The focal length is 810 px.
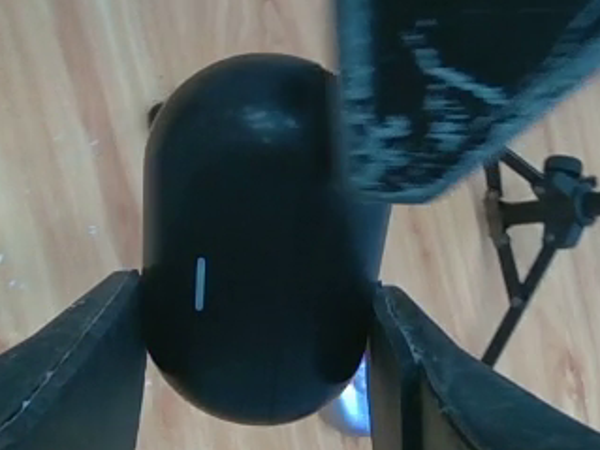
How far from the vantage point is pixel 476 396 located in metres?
0.09

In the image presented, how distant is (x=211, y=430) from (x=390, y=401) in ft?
0.88

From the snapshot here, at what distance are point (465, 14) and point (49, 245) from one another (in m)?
0.27

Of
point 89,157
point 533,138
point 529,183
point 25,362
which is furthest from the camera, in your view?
point 533,138

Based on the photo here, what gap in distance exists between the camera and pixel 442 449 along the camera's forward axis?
0.08 m

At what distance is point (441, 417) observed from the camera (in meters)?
0.08

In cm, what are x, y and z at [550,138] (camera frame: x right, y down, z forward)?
(16.8, -5.8, 54.3)

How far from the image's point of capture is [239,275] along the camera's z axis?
12.1 cm

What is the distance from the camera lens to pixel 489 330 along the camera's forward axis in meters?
0.49

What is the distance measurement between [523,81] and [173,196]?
0.185 feet

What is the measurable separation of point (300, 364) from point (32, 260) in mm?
213

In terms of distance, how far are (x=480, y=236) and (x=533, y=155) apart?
7.7 centimetres

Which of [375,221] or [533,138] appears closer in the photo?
[375,221]

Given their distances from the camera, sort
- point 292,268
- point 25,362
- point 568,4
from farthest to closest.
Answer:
point 292,268 > point 25,362 > point 568,4

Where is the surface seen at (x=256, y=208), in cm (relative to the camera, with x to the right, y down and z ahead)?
(-0.6, -0.3, 11.7)

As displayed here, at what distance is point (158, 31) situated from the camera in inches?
14.16

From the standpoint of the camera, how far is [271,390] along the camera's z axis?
0.13 m

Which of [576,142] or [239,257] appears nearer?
[239,257]

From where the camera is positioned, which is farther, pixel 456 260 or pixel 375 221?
pixel 456 260

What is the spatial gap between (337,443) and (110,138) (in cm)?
18.8

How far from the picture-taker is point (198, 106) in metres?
0.12

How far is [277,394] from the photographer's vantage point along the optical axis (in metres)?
0.13

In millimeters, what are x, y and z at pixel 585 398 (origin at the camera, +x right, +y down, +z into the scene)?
(192, 116, 548)
